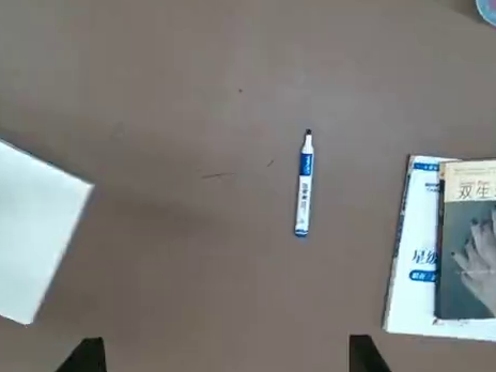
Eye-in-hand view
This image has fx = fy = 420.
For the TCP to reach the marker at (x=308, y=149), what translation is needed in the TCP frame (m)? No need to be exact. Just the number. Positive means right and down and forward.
(+0.08, -0.07, +0.37)
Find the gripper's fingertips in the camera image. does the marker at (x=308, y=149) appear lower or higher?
higher
